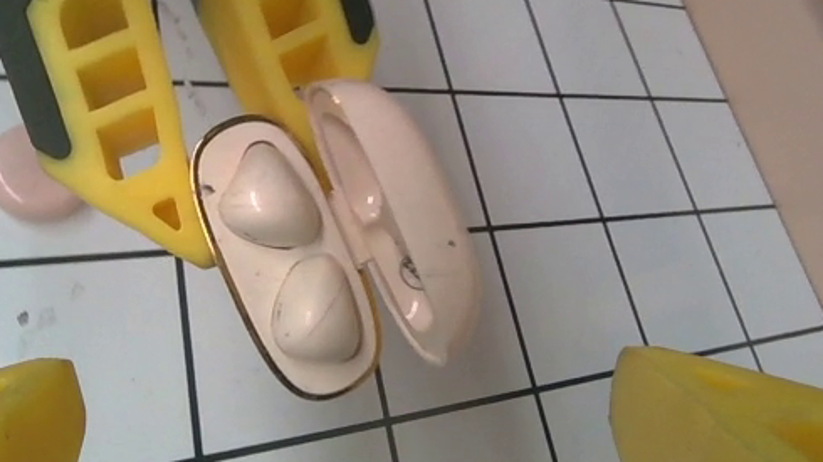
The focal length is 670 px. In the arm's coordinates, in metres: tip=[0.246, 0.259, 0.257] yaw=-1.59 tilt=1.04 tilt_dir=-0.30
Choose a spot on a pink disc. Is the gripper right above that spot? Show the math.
Pink disc: pixel (29, 177)
Spot straight below the gripper: (282, 410)
Offset right in the picture ≈ -0.057 m
Offset up in the picture ≈ 0.131 m
Picture right, in the arm's axes = (cos(yaw), sin(yaw)) = (cos(-1.59), sin(-1.59)) = (-0.019, -1.000)
Picture up, in the arm's axes = (-sin(yaw), cos(yaw)) = (1.000, -0.019)
Move = offset right · picture right + offset up · picture up = -0.057 · (-0.019, -1.000) + 0.131 · (1.000, -0.019) = (0.132, 0.055) m
Goal = tip + move = (0.246, 0.259) + (0.132, 0.055) = (0.378, 0.314) m
Distance to move = √(0.132² + 0.055²) = 0.143 m
Lined up (within 0.02 m)? 0.143 ≥ 0.02, so no
